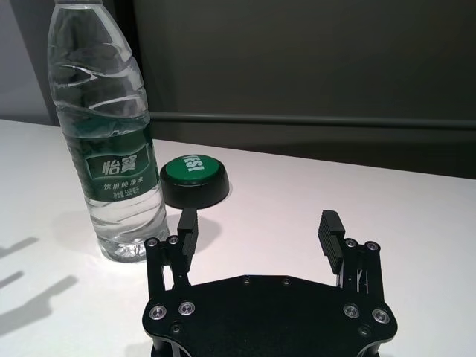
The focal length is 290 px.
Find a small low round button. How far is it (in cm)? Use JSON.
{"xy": [195, 179], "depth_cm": 31.4}
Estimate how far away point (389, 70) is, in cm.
77.6
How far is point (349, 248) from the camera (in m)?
0.137
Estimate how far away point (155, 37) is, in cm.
81.5
